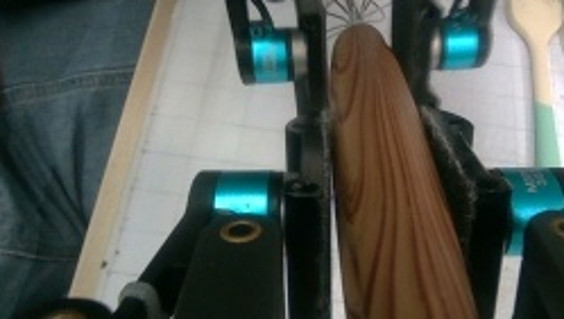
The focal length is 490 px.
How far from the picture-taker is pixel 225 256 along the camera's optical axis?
0.216ft

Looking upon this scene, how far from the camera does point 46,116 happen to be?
33.2 cm

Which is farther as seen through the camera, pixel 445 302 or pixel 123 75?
pixel 123 75

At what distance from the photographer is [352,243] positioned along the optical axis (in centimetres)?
8.0

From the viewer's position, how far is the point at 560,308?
0.060 metres

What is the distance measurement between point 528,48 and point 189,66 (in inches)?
7.48

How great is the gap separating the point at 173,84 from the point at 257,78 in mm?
136

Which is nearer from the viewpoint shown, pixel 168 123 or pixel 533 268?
pixel 533 268

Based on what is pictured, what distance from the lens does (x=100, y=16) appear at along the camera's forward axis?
0.361 m

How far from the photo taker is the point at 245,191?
8.0 cm

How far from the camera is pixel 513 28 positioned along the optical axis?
0.891 feet

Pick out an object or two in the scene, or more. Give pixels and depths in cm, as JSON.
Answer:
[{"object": "handle", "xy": [388, 202], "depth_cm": 8.0}, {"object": "mint-handled brush", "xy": [537, 55], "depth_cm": 26.2}]

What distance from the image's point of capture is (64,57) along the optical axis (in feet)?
1.130

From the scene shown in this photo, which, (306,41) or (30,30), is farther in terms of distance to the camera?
(30,30)

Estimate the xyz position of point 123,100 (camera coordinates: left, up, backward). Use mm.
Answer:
(106, 40, -340)

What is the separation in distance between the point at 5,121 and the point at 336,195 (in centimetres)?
30.2

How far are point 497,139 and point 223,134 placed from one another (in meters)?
0.142

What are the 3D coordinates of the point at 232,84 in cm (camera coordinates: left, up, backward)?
(2.6, 4.0, -26.1)
